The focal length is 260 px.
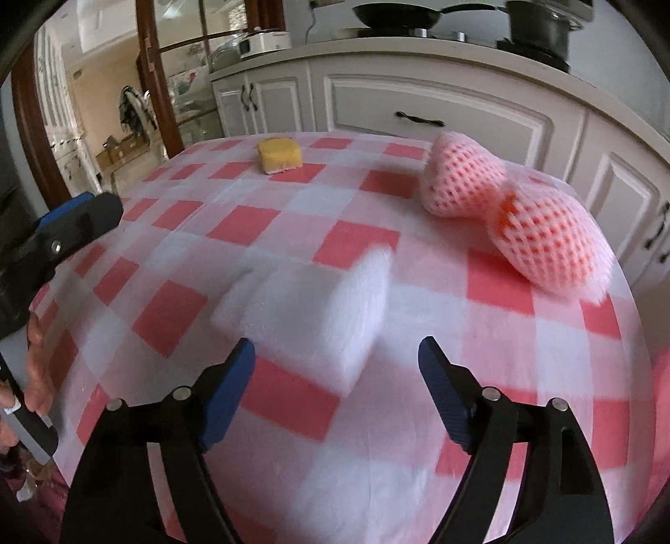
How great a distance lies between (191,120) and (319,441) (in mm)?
1662

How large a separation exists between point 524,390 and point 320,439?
4.72 inches

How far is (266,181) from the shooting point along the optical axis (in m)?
0.293

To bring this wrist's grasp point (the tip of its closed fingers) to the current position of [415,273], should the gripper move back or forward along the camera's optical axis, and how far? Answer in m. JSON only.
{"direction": "forward", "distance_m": 0.049}

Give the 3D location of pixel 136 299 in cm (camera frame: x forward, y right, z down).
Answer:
(17.8, -18.0, 2.1)

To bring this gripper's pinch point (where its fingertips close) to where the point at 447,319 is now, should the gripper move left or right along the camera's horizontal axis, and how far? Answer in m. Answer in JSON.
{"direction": "right", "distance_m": 0.068}

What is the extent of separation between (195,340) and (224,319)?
2.6cm

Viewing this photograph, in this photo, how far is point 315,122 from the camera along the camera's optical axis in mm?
747

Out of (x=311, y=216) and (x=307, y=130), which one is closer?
(x=311, y=216)

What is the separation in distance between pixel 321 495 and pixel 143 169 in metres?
3.554

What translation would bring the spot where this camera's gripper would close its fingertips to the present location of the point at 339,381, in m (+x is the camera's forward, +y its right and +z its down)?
(0.001, 0.000, 0.020)

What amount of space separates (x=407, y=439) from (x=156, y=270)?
0.794ft

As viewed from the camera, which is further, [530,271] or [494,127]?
[494,127]

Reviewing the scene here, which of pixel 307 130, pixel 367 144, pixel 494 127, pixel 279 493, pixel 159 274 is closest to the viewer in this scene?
pixel 279 493

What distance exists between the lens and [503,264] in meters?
0.178

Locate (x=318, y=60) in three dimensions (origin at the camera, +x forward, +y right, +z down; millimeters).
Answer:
(558, -57, -636)

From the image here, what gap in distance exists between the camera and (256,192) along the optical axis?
275mm

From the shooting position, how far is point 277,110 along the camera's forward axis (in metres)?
0.816

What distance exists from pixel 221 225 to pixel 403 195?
7.34 inches

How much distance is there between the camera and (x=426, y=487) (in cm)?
8.8

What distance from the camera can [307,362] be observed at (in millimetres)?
136

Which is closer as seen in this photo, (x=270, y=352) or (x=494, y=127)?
(x=270, y=352)

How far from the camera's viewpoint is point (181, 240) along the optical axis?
0.744 ft

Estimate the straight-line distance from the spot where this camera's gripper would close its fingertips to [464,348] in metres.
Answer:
0.075

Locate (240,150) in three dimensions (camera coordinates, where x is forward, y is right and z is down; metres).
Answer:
(0.396, -0.172, -0.224)

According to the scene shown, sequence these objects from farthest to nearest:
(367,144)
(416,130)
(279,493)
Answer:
(416,130)
(367,144)
(279,493)

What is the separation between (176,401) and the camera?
6.2 centimetres
